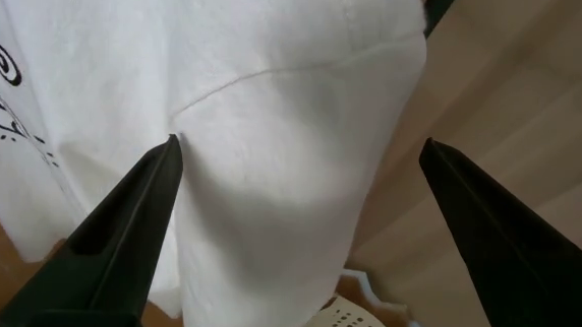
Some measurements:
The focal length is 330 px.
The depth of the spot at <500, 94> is 65 cm.
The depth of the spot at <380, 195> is 103 cm.
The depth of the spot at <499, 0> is 55 cm.
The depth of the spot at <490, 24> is 58 cm.
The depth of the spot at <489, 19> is 58 cm.
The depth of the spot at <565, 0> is 50 cm.
